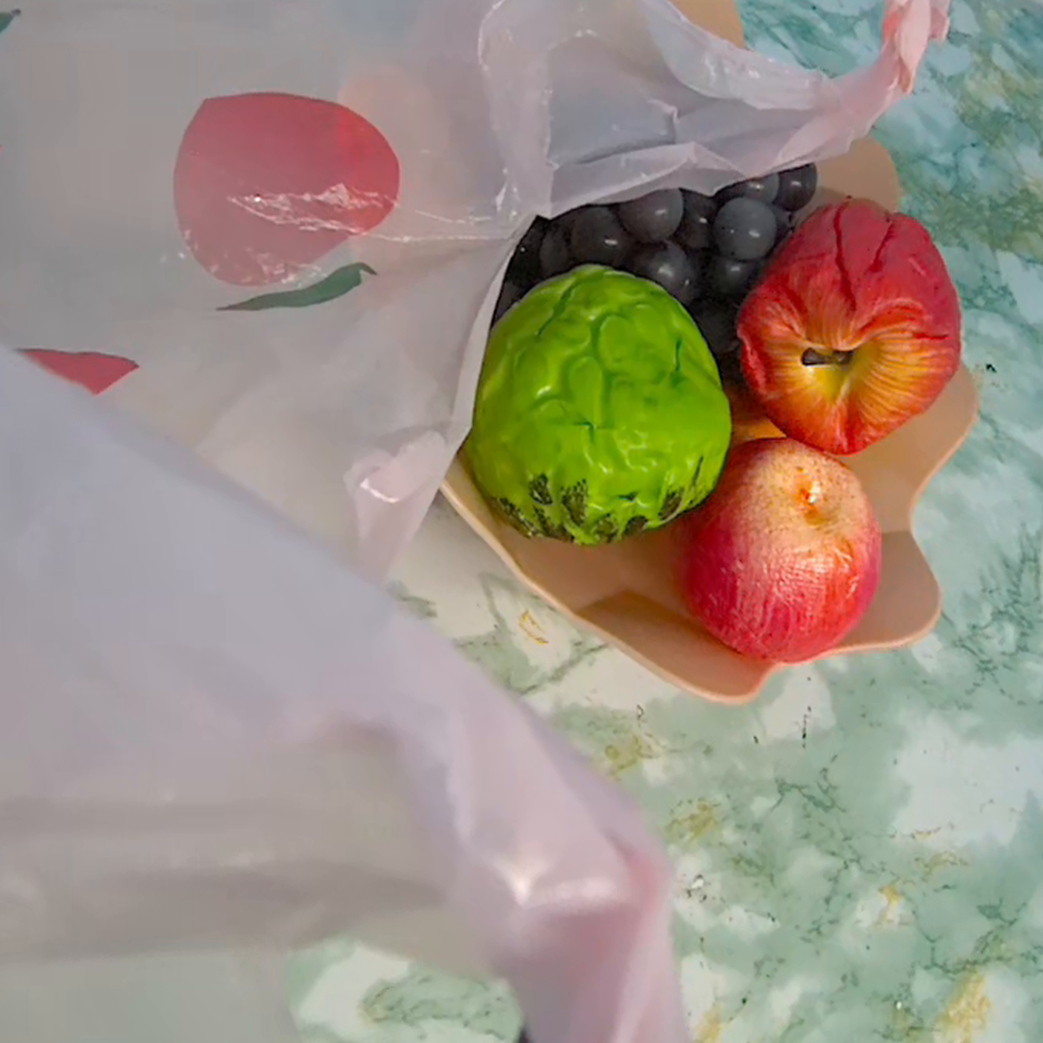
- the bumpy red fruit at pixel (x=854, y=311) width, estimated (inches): 3
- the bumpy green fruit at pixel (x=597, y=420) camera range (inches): 10
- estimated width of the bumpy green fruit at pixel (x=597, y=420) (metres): 0.07
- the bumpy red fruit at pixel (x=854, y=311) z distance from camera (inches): 12
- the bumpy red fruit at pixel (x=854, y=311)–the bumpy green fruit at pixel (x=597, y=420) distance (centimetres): 9
